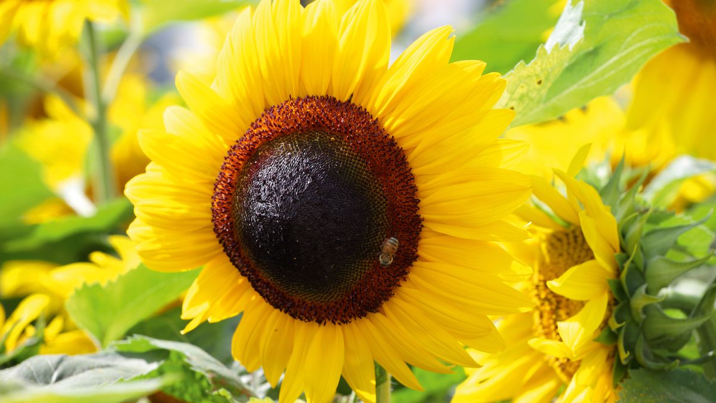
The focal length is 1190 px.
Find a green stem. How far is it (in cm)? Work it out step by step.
Pixel: (99, 121)
Opposite edges: (89, 21), (106, 200)
Size in the image = √((106 − 89)² + (200 − 21)²) = 180 px
Real size ≈ 13.4 cm
Distance from the camera = focal length × real size / size in the image = 1190 × 13.4 / 180 = 88.6 cm
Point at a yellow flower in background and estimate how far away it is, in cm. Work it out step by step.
Pixel: (558, 305)
Opposite edges: (534, 399), (588, 148)
Size in the image = √((588 − 534)² + (399 − 148)²) = 257 px
Real size ≈ 12.9 cm
Distance from the camera = focal length × real size / size in the image = 1190 × 12.9 / 257 = 59.7 cm
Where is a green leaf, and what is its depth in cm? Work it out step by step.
Pixel: (194, 363)
Opposite edges: (118, 342), (251, 395)
Size in the image = √((251 − 118)² + (395 − 342)²) = 143 px
Real size ≈ 7.3 cm
Distance from the camera = focal length × real size / size in the image = 1190 × 7.3 / 143 = 60.7 cm
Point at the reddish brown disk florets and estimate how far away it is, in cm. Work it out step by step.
Pixel: (317, 210)
Opposite edges: (287, 100), (347, 322)
Size in the image = √((347 − 287)² + (322 − 100)²) = 230 px
Real size ≈ 11.0 cm
Distance from the camera = focal length × real size / size in the image = 1190 × 11.0 / 230 = 56.9 cm
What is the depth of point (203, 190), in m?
0.606
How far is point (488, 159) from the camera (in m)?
0.556
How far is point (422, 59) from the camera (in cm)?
55.3
